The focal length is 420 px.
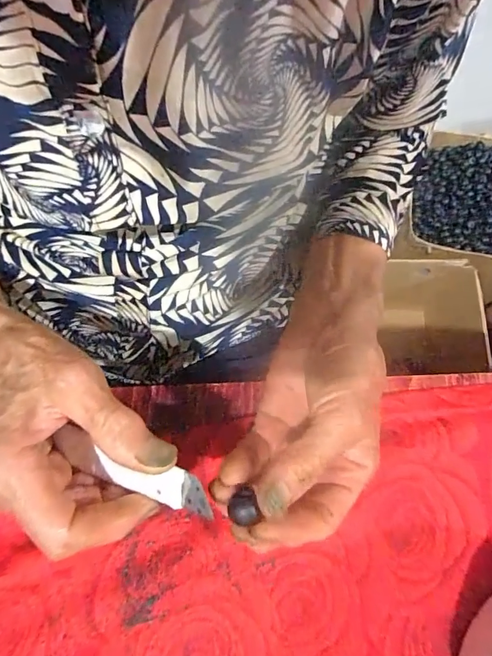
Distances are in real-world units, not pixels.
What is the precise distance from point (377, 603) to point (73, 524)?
18.0 cm

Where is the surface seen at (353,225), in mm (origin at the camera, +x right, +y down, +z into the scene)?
(72, -68, 277)

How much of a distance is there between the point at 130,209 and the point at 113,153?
1.10 inches

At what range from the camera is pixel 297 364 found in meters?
0.24

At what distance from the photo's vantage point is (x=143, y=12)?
0.516 ft

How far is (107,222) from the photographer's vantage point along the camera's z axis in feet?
0.72

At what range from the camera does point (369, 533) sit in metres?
0.26

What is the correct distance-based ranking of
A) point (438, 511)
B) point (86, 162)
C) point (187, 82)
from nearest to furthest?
point (187, 82)
point (86, 162)
point (438, 511)

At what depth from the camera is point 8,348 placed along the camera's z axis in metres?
0.20

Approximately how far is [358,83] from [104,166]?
14.5 cm

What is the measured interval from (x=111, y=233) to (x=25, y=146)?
78 millimetres

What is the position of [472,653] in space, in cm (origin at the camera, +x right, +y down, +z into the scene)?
(11.8, 16.9, 21.7)

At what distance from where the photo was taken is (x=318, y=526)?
7.95 inches

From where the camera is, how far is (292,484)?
0.633 feet

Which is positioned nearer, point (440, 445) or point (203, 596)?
point (203, 596)

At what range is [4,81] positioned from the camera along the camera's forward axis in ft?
0.56

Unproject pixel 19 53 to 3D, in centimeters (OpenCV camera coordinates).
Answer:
(-8.8, -10.7, 16.2)

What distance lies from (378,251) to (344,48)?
0.376 feet

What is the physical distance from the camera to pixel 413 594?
0.24 metres

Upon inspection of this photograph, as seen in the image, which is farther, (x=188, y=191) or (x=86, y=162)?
(x=188, y=191)

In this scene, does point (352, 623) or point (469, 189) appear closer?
point (352, 623)

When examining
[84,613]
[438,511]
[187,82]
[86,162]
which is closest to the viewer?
[187,82]

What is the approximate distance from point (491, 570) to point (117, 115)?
0.32 meters
